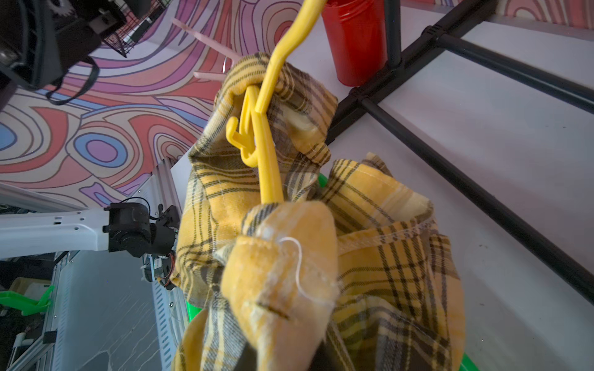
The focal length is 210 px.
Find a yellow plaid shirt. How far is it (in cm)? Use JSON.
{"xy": [380, 307], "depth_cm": 8.3}
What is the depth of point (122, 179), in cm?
67.0
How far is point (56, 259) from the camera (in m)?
0.777
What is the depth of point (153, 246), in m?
0.443
